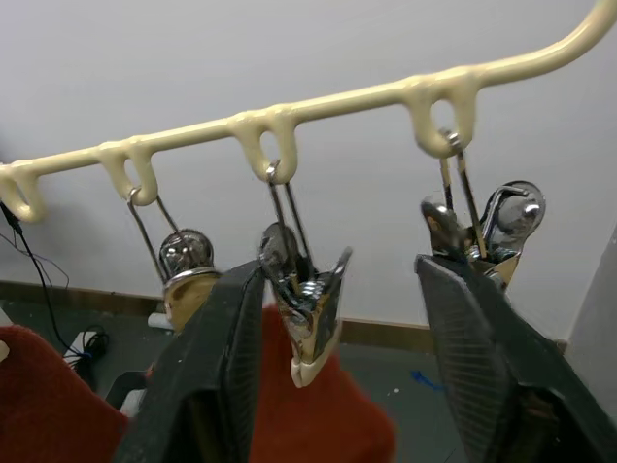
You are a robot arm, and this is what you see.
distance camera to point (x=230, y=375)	64 mm
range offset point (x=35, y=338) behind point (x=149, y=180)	51 mm
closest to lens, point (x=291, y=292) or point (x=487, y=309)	point (x=487, y=309)
